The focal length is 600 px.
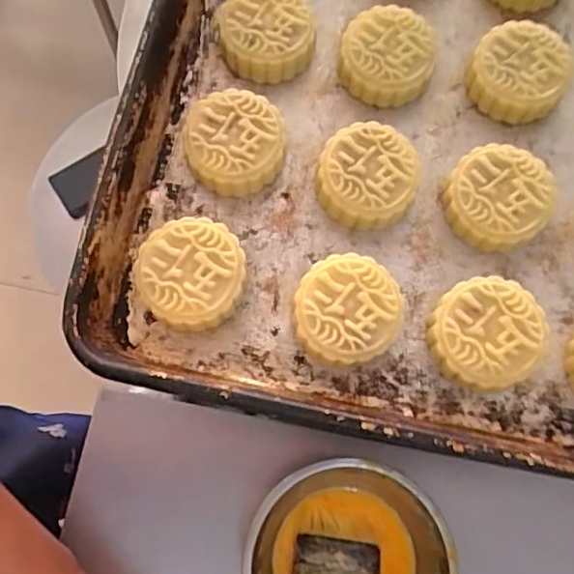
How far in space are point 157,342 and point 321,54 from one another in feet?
0.78

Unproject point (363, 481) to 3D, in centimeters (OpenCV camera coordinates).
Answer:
(6.4, 16.3, 49.9)

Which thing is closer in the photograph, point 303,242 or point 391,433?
point 391,433

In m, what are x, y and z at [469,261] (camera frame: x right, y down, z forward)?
(0.120, -0.017, 0.391)

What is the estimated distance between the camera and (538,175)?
38.1cm

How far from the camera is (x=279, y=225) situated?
1.304ft

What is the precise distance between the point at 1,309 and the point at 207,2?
1126 mm

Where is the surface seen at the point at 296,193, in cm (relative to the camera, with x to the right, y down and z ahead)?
(0.6, -6.3, 40.3)

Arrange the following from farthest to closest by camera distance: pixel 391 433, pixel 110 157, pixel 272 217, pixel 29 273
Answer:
pixel 29 273 > pixel 272 217 > pixel 110 157 > pixel 391 433

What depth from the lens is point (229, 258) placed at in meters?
0.36

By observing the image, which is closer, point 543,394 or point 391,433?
point 391,433

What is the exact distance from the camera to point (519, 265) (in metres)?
0.39

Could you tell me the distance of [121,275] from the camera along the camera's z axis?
38.4 centimetres

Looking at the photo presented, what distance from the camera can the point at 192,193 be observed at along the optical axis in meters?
0.40

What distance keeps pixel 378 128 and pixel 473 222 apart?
0.284 feet

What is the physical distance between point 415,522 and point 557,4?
42.1 centimetres

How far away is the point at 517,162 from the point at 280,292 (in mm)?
174

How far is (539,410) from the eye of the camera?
36.4 centimetres

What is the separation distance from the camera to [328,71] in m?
0.43

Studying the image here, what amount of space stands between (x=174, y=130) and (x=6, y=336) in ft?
3.83

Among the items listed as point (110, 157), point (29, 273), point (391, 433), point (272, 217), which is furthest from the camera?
point (29, 273)

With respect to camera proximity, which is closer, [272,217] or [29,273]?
[272,217]

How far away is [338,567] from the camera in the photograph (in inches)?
19.28
